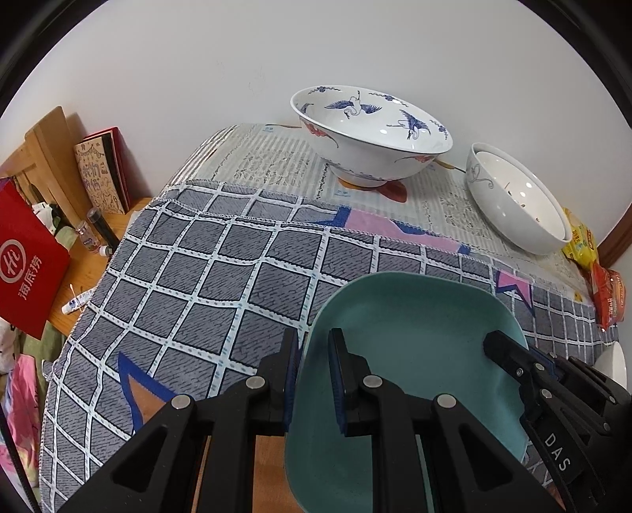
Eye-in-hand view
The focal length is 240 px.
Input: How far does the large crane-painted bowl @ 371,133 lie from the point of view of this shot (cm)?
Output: Depth: 28.6 centimetres.
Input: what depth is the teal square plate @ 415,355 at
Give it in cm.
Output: Maybe 13.2 centimetres.
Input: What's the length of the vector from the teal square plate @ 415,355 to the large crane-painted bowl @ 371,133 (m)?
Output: Best guess: 0.288 metres.
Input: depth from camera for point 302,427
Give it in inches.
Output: The camera is 4.0 inches from point 302,427.
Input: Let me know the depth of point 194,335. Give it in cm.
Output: Close to 14.2 centimetres.
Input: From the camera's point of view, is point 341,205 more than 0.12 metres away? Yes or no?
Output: Yes.
